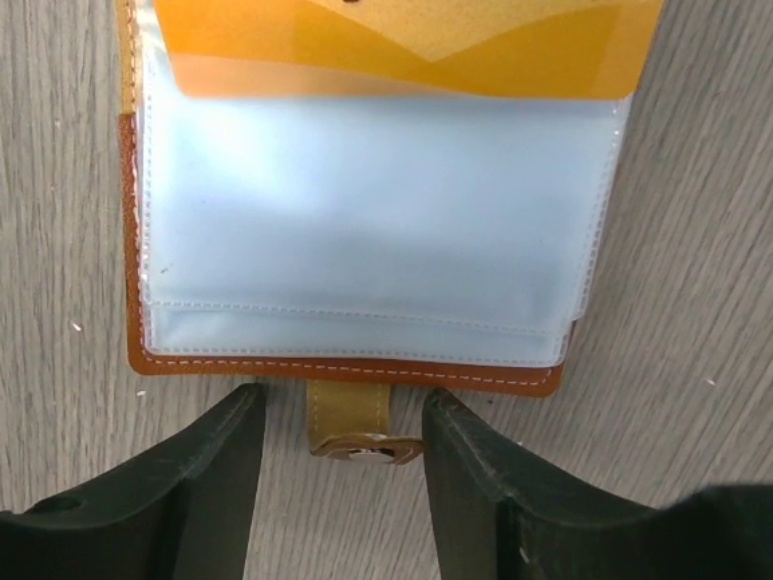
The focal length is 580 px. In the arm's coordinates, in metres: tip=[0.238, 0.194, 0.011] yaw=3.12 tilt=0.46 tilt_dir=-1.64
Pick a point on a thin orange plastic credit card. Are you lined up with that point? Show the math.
Thin orange plastic credit card: pixel (252, 47)
Where the gripper would land: (339, 398)
Gap right in the picture ≈ -0.014 m
Gap up in the picture ≈ 0.081 m
Picture right, in the arm's axes = (cos(yaw), sin(yaw)) = (cos(3.12), sin(3.12)) = (-1.000, 0.022)
Picture up, in the arm's axes = (-sin(yaw), cos(yaw)) = (-0.022, -1.000)
Move = gap right × picture right + gap up × picture up = -0.014 × (-1.000, 0.022) + 0.081 × (-0.022, -1.000) = (0.012, -0.081) m
Goal = tip + move = (0.238, 0.194) + (0.012, -0.081) = (0.250, 0.113) m
Distance to move = √(0.012² + (-0.081)²) = 0.082 m
Lined up (within 0.02 m)? 0.082 ≥ 0.02, so no
